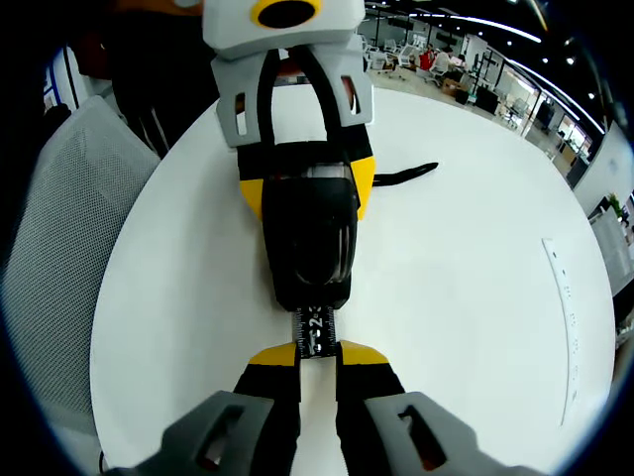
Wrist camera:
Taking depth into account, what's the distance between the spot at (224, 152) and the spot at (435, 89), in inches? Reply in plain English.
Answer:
The real-world distance between the spot at (224, 152) and the spot at (435, 89) is approximately 176.2 inches.
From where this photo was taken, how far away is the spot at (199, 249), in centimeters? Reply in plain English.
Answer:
In this image, the depth of the spot at (199, 249) is roughly 15.9 centimeters.
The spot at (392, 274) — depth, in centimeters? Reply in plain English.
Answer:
In this image, the depth of the spot at (392, 274) is roughly 15.0 centimeters.
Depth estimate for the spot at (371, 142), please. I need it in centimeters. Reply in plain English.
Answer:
The depth of the spot at (371, 142) is 24.4 centimeters.
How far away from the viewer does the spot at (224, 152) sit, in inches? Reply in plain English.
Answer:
In camera coordinates, the spot at (224, 152) has a depth of 9.2 inches.
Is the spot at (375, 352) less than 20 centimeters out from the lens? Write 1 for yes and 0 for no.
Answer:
1
